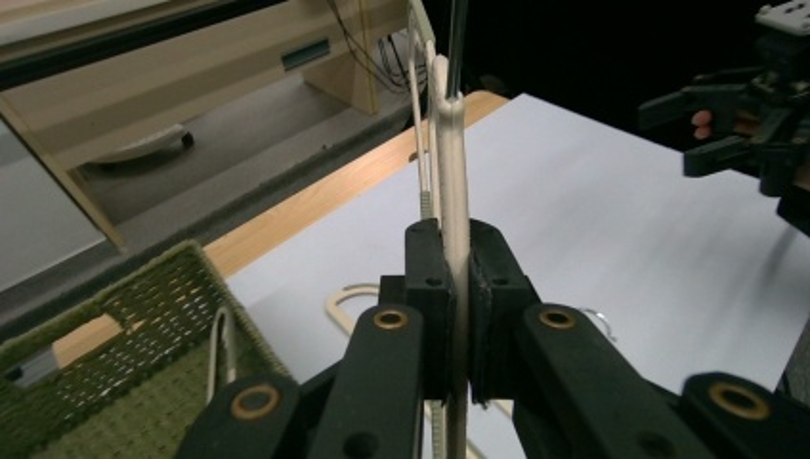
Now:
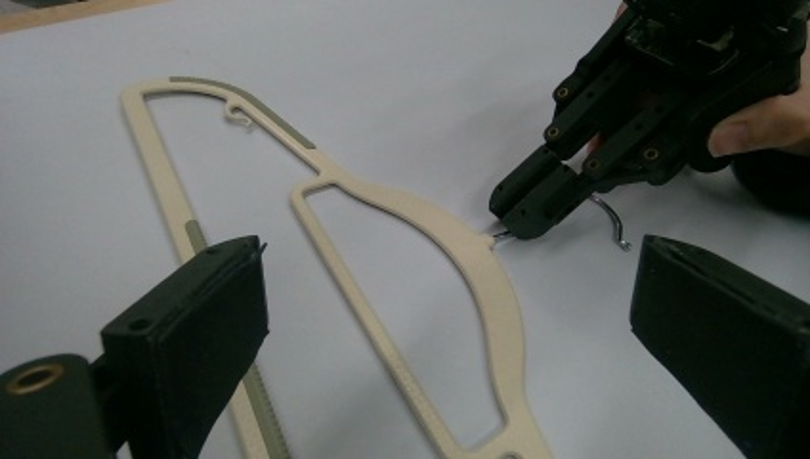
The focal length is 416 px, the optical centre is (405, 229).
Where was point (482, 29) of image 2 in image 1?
[547, 196]
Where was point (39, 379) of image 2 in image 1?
on the gripper
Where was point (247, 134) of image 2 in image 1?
hidden
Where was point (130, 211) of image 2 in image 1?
hidden
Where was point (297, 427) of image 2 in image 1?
out of view
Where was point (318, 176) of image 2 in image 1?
hidden
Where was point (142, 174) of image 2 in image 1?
hidden
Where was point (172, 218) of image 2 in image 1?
hidden
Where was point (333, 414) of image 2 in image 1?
out of view
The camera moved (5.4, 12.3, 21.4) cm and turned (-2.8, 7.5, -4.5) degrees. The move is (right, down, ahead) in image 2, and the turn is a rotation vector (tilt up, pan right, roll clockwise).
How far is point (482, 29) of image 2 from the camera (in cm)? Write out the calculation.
Match in image 1: (547, 196)
Lens distortion: small
Without the rotation = (547, 196) rotated by (2.8, -7.5, 4.5) degrees = (492, 186)
Disparity in y = 186 - 29 = 157 px
Pixels from centre = 186 - 229 = -43 px
Depth = (focal length * move down - pixels from centre * move ahead) / disparity = (416 * 12.3 - (-43) * 21.4) / 157 = (5116.8 - (-920.2)) / 157 = 6037 / 157 = 38.5 cm
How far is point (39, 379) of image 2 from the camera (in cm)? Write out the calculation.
Match in image 1: it moves with the camera, so can't triangulate
Estimated depth ~ 5.6 cm
